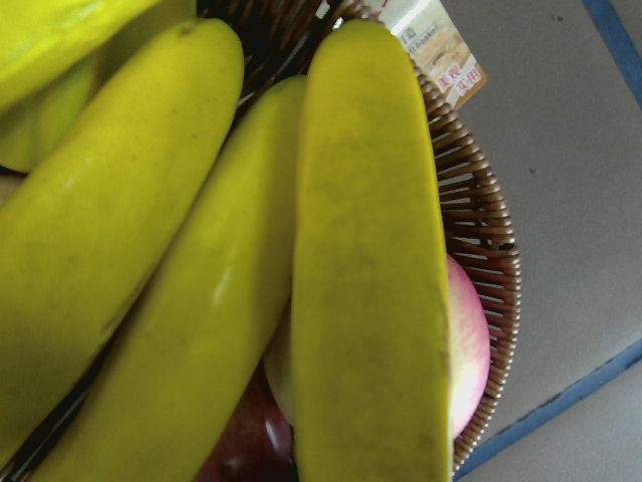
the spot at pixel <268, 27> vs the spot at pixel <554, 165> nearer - the spot at pixel <268, 27>
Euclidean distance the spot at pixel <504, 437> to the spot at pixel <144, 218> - 8.2 inches
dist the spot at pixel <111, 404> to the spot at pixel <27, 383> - 0.8 inches
